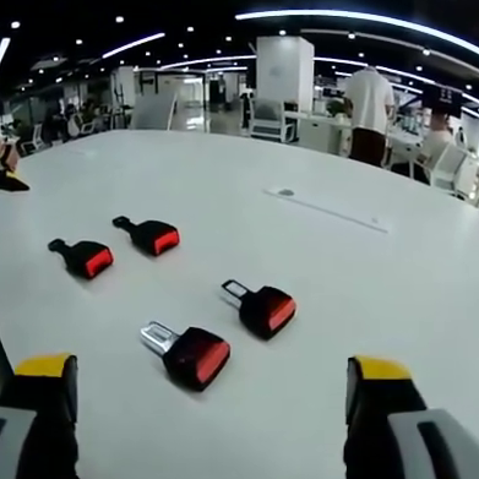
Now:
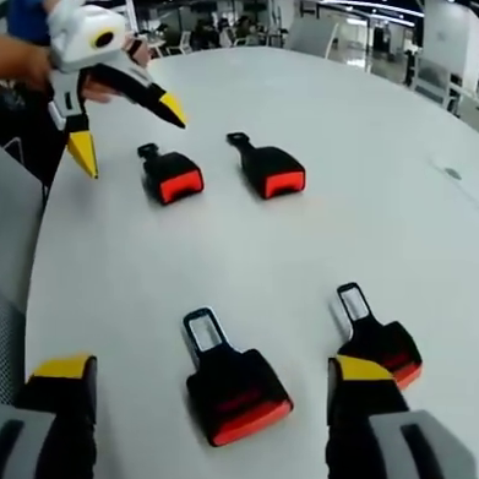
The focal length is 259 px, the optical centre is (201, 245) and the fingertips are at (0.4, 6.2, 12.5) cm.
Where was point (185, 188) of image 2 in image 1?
[102, 262]
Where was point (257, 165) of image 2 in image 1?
[143, 236]
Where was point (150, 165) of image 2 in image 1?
[68, 254]
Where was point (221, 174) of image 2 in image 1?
[119, 249]
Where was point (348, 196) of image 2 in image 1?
[211, 236]
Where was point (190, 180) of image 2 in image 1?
[104, 256]
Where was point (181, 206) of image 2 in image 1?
[102, 276]
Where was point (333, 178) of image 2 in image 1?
[199, 226]
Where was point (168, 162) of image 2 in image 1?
[80, 249]
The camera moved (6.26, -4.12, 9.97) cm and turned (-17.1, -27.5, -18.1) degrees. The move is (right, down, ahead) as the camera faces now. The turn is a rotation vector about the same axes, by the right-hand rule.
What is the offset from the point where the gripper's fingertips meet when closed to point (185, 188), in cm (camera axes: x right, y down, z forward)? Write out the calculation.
Match in image 1: (102, 262)
Lens distortion: too large to triangulate
Estimated depth ≈ 25.3 cm
Right of the camera = (x - centre x) * depth / focal length = (185 - 201) * 25.3 / 259 = -1.6 cm
Down from the camera = (y - centre y) * depth / focal length = (188 - 245) * 25.3 / 259 = -5.6 cm
From the fingertips = (right, down, depth) - fingertips = (-1.6, -5.6, 25.3) - (0.4, 6.2, 12.5) = (-2.0, -11.8, 12.8) cm
Between the fingers? no
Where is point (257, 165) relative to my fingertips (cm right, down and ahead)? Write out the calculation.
Match in image 1: (143, 236)
Lens distortion: too large to triangulate
Estimated depth ≈ 24.7 cm
Right of the camera ≈ 5.7 cm
Down from the camera ≈ -8.0 cm
From the fingertips = (right, down, depth) - fingertips = (5.7, -8.0, 24.7) - (0.4, 6.2, 12.5) = (5.3, -14.2, 12.2) cm
Between the fingers? no
